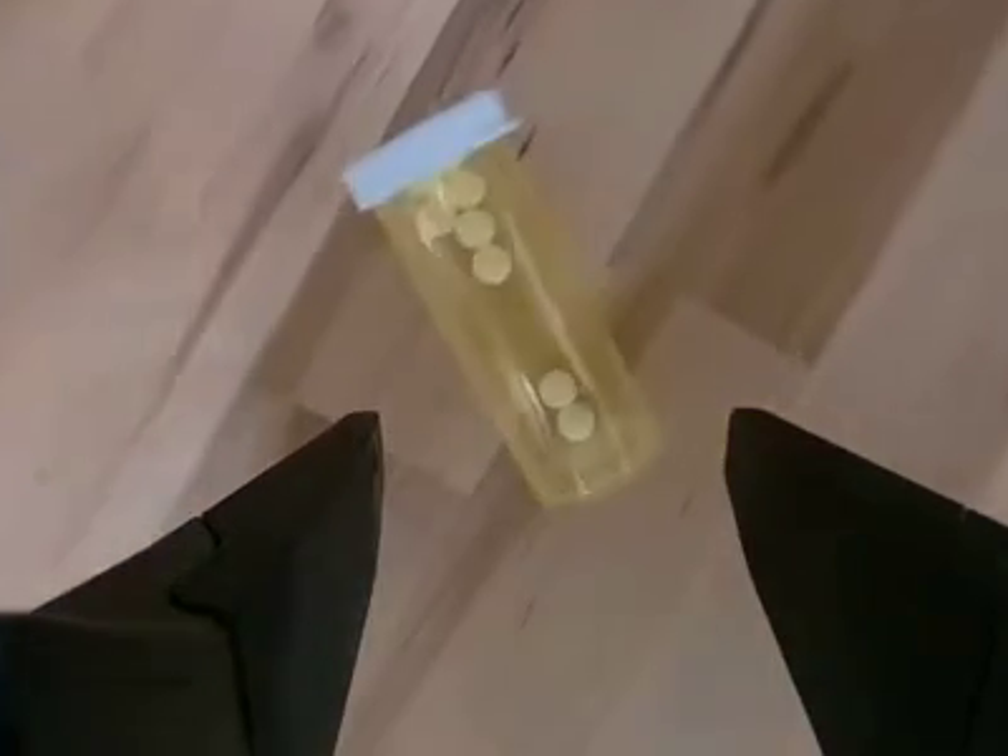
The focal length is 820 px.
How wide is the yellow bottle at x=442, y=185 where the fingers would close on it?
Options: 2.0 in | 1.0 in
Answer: 1.0 in
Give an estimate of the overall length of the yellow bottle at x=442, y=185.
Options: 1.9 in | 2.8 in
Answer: 2.8 in
